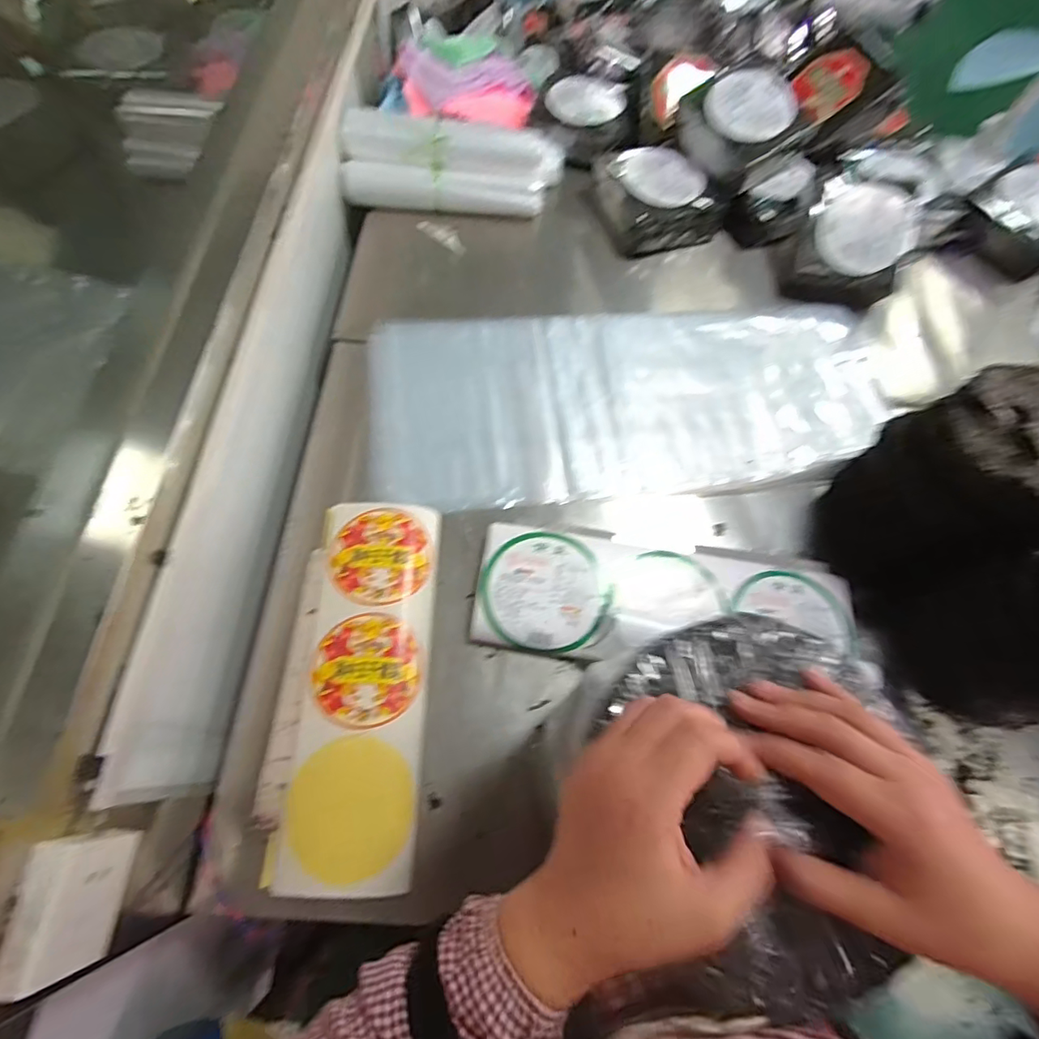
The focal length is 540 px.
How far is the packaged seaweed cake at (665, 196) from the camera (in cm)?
103.5
